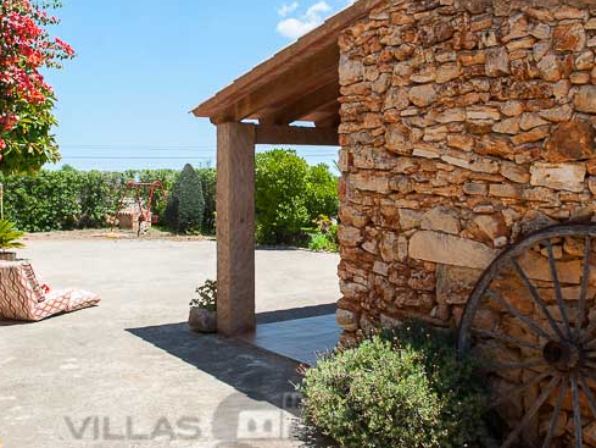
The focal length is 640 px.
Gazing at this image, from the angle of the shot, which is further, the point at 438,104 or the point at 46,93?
the point at 46,93

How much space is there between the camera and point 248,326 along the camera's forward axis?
8.15 m

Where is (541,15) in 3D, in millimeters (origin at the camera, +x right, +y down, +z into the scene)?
(1707, -1460, 4432)

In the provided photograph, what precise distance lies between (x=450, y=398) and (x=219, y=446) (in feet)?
5.63

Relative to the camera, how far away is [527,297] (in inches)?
184

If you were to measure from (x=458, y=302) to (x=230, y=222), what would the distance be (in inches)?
139

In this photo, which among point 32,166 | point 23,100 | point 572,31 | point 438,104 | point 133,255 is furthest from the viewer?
point 133,255

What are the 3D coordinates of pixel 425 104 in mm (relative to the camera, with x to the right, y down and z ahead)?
(1054, -985, 5234)

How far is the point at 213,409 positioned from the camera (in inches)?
217

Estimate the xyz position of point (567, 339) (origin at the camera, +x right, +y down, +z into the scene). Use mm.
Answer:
(1758, 754, 4205)

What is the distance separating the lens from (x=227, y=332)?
8019 mm

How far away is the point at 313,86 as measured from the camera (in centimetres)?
715

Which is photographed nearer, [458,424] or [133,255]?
[458,424]

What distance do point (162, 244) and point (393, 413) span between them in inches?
641

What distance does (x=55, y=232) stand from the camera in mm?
22701

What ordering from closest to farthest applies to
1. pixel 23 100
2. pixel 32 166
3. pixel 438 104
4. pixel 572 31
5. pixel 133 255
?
1. pixel 572 31
2. pixel 438 104
3. pixel 23 100
4. pixel 32 166
5. pixel 133 255

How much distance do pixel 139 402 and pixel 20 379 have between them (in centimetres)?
155

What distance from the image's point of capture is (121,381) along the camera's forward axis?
6319mm

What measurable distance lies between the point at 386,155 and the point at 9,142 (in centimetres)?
485

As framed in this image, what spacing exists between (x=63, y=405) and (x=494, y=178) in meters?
4.10

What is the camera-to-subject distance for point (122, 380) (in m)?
6.36

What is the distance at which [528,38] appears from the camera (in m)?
4.51

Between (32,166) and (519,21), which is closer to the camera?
(519,21)
